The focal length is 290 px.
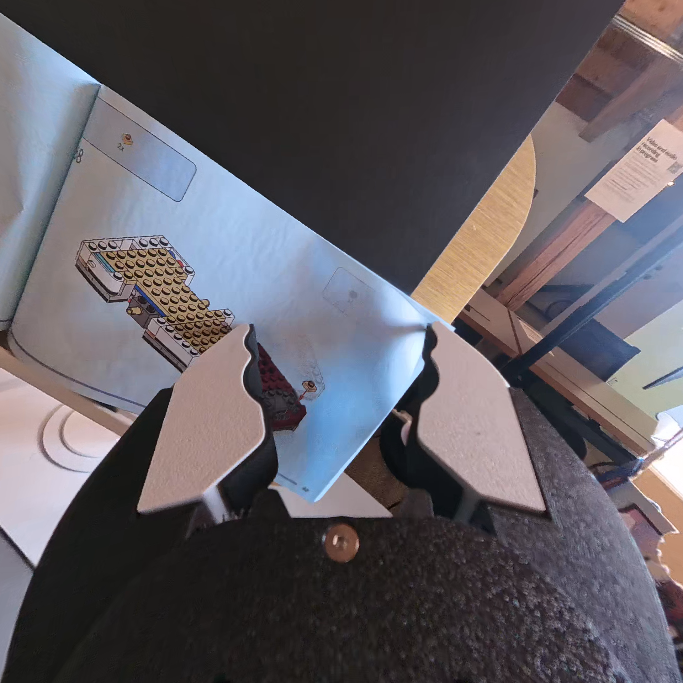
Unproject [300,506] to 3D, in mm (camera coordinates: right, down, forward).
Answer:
(-47, 187, 325)

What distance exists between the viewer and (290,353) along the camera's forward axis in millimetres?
136

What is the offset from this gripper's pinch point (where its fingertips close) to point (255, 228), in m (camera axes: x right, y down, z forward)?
(-0.036, -0.038, -0.025)

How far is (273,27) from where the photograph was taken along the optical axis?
10.9 centimetres

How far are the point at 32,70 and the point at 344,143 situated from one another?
0.399 feet

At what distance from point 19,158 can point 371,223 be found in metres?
0.15

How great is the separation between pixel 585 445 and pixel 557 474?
2.10 meters

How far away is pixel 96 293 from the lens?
0.418 feet

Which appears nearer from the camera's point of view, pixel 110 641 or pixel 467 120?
pixel 110 641

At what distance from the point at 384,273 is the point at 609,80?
5523mm

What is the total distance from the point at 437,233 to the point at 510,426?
0.279 feet

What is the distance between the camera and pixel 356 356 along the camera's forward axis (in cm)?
13.7

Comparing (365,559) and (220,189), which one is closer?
(365,559)

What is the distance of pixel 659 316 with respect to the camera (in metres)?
3.25

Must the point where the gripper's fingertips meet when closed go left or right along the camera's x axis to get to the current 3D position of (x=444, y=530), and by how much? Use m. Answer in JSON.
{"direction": "right", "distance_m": 0.019}

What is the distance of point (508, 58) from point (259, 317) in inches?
5.50

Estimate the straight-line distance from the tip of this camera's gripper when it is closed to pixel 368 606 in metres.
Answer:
0.11

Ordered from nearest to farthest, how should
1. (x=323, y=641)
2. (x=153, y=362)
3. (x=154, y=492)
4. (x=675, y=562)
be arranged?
(x=323, y=641), (x=154, y=492), (x=153, y=362), (x=675, y=562)

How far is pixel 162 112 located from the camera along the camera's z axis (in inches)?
4.60

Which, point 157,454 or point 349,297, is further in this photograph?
point 349,297

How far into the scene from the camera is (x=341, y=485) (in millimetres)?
370

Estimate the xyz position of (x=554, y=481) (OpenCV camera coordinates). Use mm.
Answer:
(47, 31, 63)

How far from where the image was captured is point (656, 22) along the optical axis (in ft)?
8.24

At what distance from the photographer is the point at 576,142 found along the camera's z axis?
394.8cm

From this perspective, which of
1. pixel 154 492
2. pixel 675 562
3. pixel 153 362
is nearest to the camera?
pixel 154 492

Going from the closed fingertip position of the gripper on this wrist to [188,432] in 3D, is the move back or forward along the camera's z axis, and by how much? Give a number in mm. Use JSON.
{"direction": "back", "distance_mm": 70}

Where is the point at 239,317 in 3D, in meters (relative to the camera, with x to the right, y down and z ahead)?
(-0.046, -0.011, 0.131)
